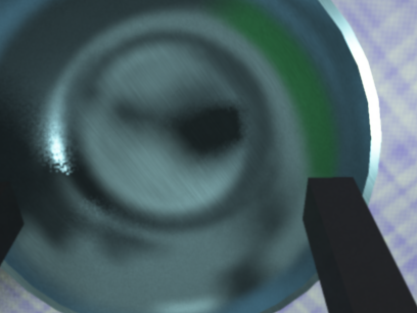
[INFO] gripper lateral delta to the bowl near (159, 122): left: 1 centimeter
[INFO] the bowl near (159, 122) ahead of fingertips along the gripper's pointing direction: 6 centimeters
